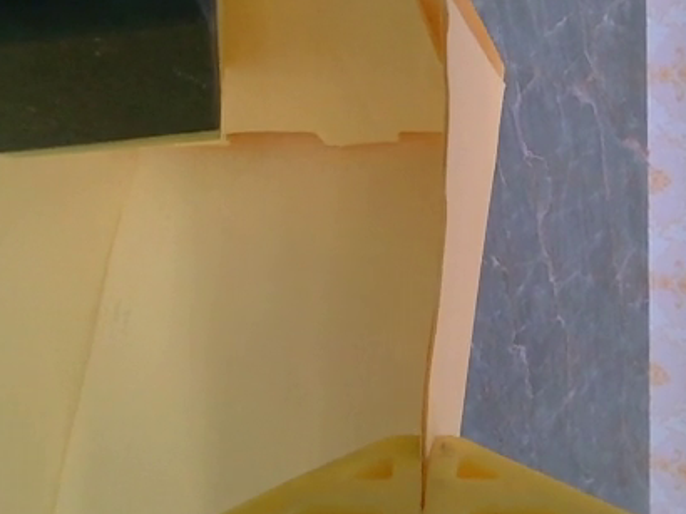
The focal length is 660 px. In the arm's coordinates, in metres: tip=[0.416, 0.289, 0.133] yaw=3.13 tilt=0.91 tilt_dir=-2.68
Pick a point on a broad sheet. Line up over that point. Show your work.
Broad sheet: pixel (271, 312)
Going straight down, the gripper lands at: (133, 348)
Error right in the picture: about 0.022 m
Error up in the picture: about 0.008 m
Picture right, in the arm's axes = (cos(yaw), sin(yaw)) = (cos(3.13), sin(3.13)) = (-1.000, 0.012)
Picture up, in the arm's axes = (-sin(yaw), cos(yaw)) = (-0.012, -1.000)
Move = error right * picture right + error up * picture up = 0.022 * (-1.000, 0.012) + 0.008 * (-0.012, -1.000) = (-0.022, -0.008) m
Target = tip + move = (0.416, 0.289) + (-0.022, -0.008) = (0.394, 0.281) m
Distance to move = sqrt((-0.022)^2 + (-0.008)^2) = 0.023 m
Lined up before the move (within 0.02 m)? 0.023 >= 0.02, so no
